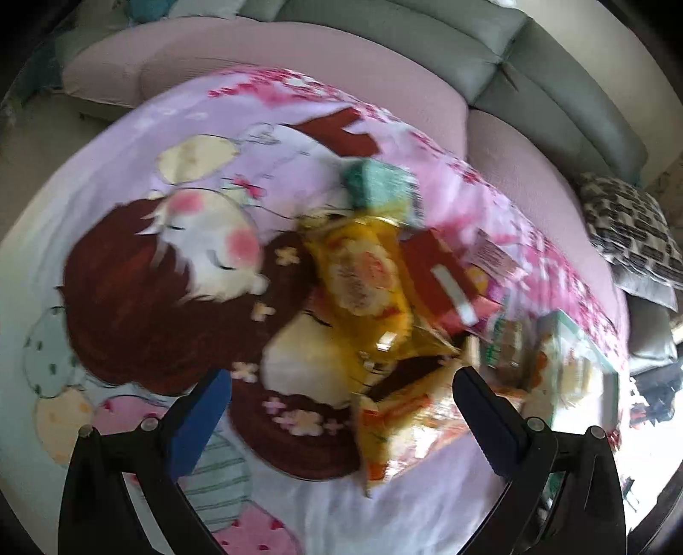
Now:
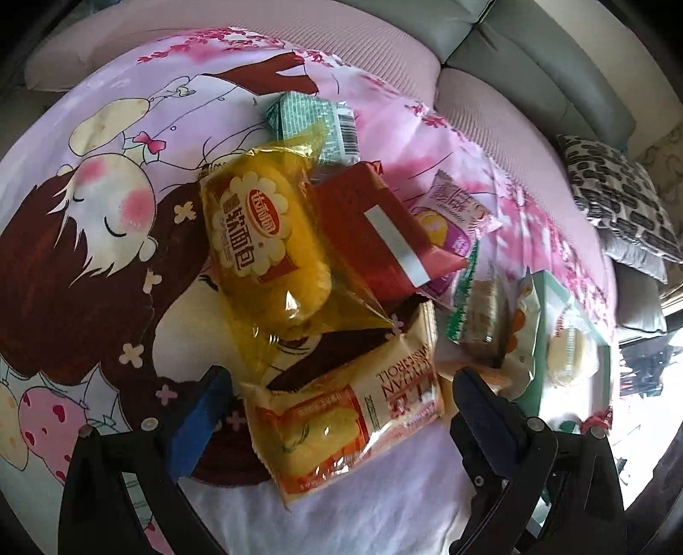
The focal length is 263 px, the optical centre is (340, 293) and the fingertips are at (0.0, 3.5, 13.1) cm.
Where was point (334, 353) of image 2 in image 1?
[403, 374]
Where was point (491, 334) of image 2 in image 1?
[517, 361]
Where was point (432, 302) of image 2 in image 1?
[475, 336]
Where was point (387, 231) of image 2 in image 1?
[449, 284]
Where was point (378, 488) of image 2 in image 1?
[429, 482]
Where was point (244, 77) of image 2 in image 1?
[319, 131]
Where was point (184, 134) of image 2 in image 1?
[282, 185]
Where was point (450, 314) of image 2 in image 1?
[488, 346]
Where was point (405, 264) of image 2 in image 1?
[461, 309]
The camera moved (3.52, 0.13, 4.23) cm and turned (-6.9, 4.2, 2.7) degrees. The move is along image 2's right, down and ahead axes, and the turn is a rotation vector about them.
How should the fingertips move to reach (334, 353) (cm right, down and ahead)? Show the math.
Match in image 1: (403, 374)
Lens distortion: too large to triangulate
Estimated depth ≈ 12.9 cm
Right of the camera = (x - centre x) * depth / focal length = (334 - 340) * 12.9 / 263 = -0.3 cm
Down from the camera = (y - centre y) * depth / focal length = (353 - 293) * 12.9 / 263 = 2.9 cm
From the fingertips = (right, down, depth) - fingertips = (-0.3, 2.9, 12.9) - (0.0, 3.5, 13.1) = (-0.3, -0.6, -0.2) cm
Would the fingertips close on that exact spot? yes
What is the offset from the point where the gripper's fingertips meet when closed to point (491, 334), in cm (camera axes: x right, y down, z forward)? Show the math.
Match in image 1: (517, 361)
Lens distortion: too large to triangulate
Estimated depth ≈ 13.3 cm
Right of the camera ≈ 8.8 cm
Down from the camera ≈ 2.4 cm
From the fingertips = (right, down, depth) - fingertips = (8.8, 2.4, 13.3) - (0.0, 3.5, 13.1) = (8.8, -1.1, 0.2) cm
Would the fingertips close on that exact spot? no
